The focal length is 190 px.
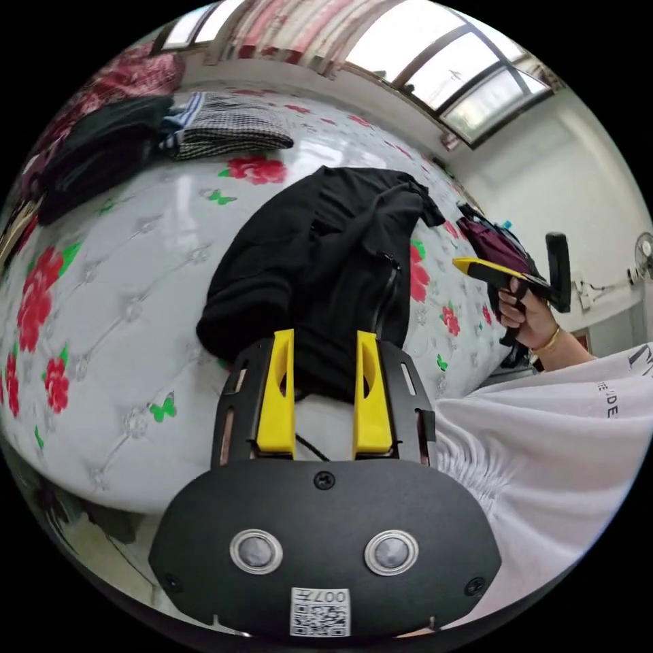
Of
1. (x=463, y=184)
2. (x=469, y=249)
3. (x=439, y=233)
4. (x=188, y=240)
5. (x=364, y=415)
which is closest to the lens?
(x=364, y=415)

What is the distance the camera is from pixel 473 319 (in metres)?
0.465

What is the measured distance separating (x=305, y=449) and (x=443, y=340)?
1.111 feet

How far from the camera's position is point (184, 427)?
0.154m

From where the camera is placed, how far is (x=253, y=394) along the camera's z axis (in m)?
0.077

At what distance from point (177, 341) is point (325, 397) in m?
0.189

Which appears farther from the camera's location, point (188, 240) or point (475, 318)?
point (475, 318)

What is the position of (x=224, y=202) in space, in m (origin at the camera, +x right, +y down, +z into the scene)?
(-0.173, -0.216, 0.248)

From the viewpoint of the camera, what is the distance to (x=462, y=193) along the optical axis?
4.029 feet

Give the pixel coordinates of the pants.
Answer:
[320, 272]

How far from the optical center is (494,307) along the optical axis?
1.929 feet

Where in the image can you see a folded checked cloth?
(228,129)

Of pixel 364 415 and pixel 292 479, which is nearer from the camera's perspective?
pixel 292 479

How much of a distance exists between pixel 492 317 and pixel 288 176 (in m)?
0.803

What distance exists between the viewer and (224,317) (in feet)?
0.565

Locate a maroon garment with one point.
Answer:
[493, 245]

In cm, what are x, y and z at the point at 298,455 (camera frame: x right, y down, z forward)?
(-3.4, 14.2, 19.2)

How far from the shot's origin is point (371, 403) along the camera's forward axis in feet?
0.251

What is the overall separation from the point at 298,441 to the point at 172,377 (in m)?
0.160

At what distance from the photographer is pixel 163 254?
189 millimetres
